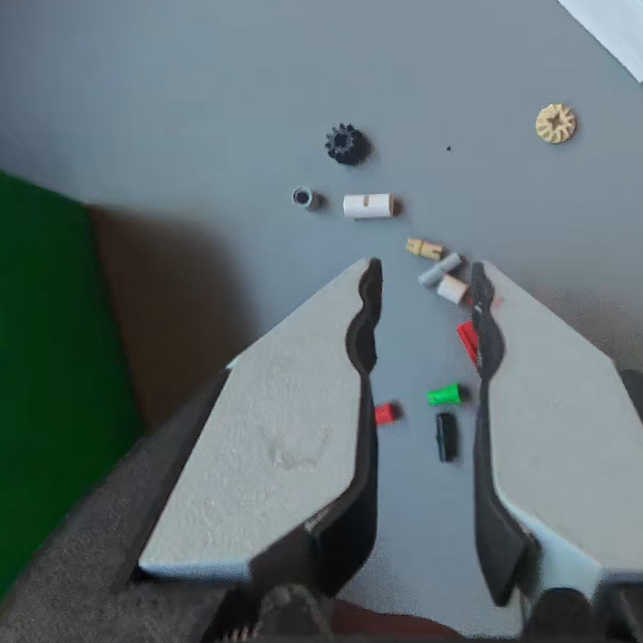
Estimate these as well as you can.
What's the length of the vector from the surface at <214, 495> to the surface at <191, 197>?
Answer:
My estimate is 15.4 cm.
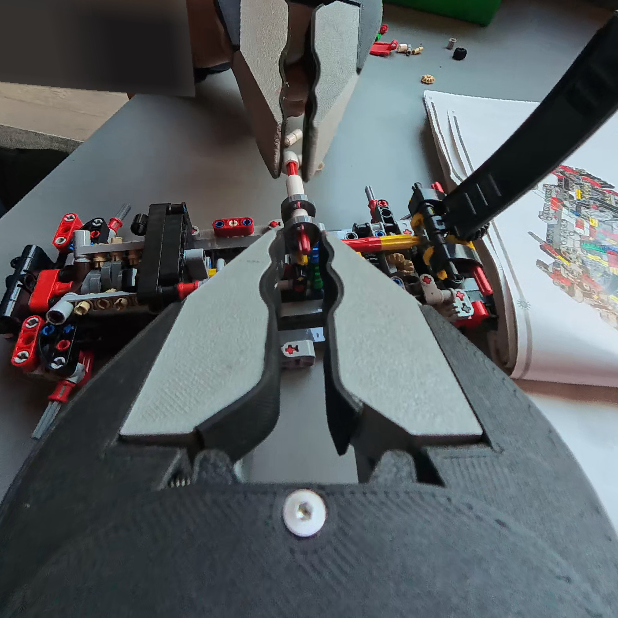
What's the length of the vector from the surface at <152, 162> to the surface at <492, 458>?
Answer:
My estimate is 27.5 cm.
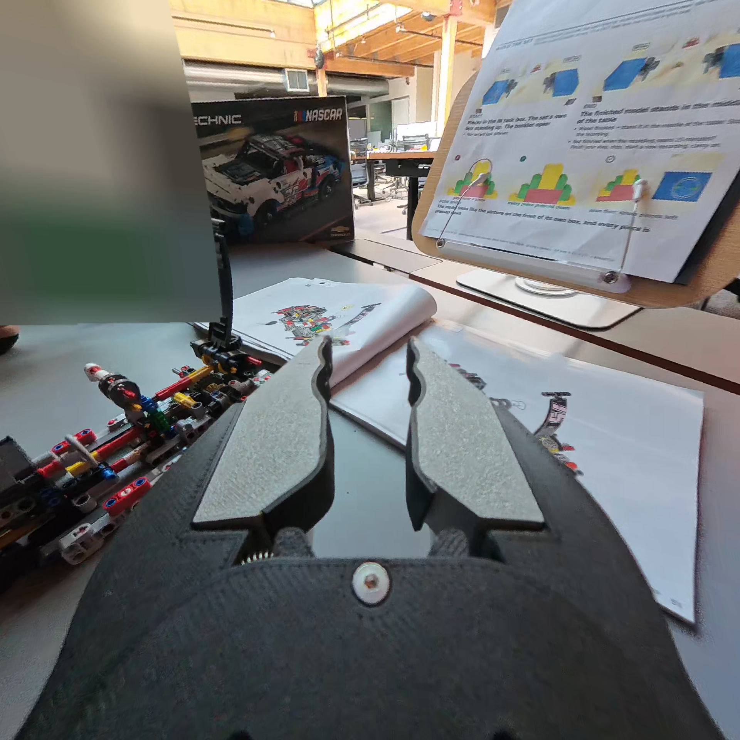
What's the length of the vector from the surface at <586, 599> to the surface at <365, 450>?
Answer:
My estimate is 18.1 cm.
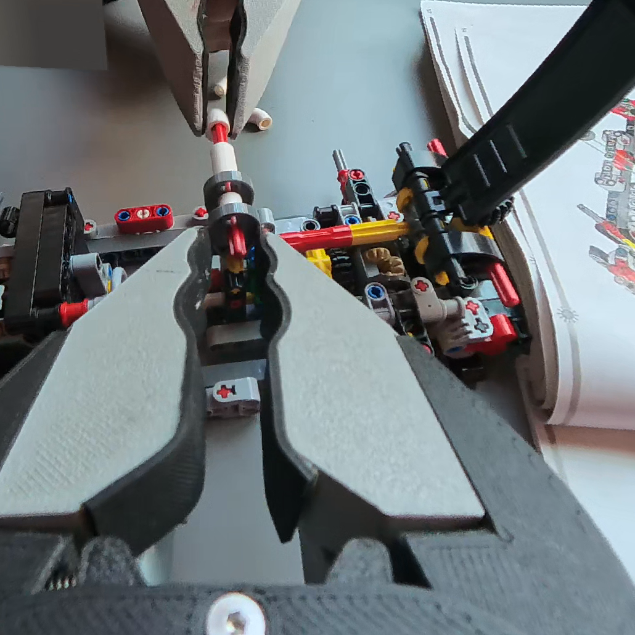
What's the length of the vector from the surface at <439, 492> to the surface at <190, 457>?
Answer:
My estimate is 3.6 cm.
